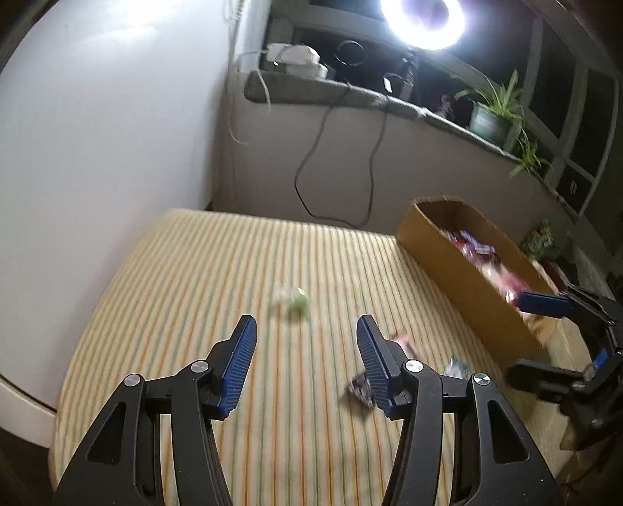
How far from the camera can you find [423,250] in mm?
285

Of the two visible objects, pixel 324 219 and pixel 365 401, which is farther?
pixel 324 219

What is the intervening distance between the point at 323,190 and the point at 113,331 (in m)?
0.553

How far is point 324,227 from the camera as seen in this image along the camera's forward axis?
1.046ft

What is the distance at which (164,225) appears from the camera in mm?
262

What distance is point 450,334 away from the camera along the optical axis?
0.220m

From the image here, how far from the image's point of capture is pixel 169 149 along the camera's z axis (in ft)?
0.977

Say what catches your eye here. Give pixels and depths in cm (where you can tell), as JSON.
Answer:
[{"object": "small pale green snack", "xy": [297, 301], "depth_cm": 21.2}, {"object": "grey windowsill", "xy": [350, 95], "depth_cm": 44.7}, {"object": "bright ring light", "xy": [422, 19]}, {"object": "dark purple packet", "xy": [359, 391], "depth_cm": 16.0}, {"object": "striped cloth", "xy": [194, 295], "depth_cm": 20.3}, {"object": "potted plant", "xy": [492, 113]}]

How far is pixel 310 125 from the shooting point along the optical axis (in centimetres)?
49.4

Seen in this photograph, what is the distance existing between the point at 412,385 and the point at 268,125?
56.7 cm

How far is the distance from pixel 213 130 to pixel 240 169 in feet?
0.435

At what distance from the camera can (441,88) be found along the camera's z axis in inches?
36.76

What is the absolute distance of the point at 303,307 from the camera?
213 mm

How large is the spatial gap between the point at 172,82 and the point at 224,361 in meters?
0.369

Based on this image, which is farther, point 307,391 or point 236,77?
point 236,77

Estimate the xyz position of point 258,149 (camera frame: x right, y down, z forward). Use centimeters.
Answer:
(-11.8, -26.5, 53.0)

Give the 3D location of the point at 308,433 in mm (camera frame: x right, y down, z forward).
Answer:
(1, 122, 135)

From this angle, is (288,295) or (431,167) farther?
(431,167)
